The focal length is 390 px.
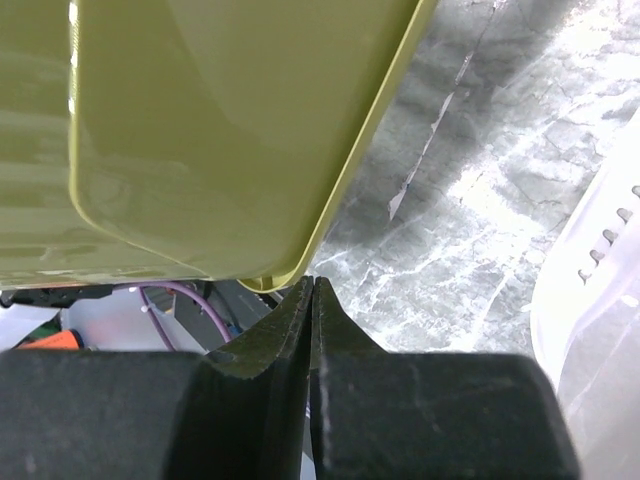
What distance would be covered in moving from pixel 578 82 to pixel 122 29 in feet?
0.627

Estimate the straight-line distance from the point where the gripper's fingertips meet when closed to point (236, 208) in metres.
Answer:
0.046

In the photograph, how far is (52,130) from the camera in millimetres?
104

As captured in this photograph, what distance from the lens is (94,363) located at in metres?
0.033

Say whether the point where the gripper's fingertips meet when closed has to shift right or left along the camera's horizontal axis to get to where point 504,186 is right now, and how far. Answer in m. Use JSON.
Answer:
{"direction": "right", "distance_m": 0.102}

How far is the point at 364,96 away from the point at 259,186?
55 millimetres

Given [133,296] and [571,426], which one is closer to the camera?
[571,426]

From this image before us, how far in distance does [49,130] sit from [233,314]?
32.3 cm

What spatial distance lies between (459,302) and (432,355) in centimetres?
23.0

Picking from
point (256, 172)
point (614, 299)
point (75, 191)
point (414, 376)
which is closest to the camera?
point (414, 376)

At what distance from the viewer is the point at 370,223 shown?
0.905 ft

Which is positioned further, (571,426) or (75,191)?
(571,426)

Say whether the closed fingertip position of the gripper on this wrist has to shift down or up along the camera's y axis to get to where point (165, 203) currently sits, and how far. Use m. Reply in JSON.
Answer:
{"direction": "up", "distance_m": 0.031}

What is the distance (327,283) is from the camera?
0.440ft

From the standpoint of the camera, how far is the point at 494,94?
20.6cm

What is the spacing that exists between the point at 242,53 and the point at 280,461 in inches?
4.31

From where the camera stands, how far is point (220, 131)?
0.432 ft

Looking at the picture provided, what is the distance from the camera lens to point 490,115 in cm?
21.0

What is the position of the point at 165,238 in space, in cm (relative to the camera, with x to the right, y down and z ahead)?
(-6.3, 0.0, 15.2)

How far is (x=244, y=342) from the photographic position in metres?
0.084

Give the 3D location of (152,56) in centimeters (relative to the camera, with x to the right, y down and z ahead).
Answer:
(-4.7, -4.9, 10.5)

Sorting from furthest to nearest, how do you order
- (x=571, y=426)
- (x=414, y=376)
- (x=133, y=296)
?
(x=133, y=296)
(x=571, y=426)
(x=414, y=376)

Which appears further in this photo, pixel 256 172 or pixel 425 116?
pixel 425 116

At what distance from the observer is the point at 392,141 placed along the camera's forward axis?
9.82 inches

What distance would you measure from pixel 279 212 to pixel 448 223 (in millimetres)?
115

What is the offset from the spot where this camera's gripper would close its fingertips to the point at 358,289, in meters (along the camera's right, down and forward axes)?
(0.028, 0.020, 0.148)

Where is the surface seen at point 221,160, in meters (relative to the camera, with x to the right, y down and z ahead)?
(-0.038, -0.028, 0.140)
